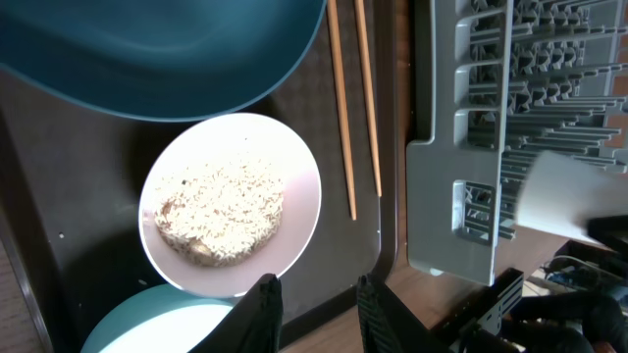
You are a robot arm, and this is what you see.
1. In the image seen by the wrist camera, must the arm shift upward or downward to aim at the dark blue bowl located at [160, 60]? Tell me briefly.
In the picture, up.
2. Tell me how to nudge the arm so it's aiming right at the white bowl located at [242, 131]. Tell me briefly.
Jog 4.8 centimeters left and 0.7 centimeters up.
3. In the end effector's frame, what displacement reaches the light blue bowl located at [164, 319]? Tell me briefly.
Shift 8.1 centimeters left, 7.1 centimeters down and 4.8 centimeters forward.
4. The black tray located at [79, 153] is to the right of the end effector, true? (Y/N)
N.
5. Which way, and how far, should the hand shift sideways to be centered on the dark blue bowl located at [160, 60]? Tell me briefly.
Just about 9.8 centimeters left.
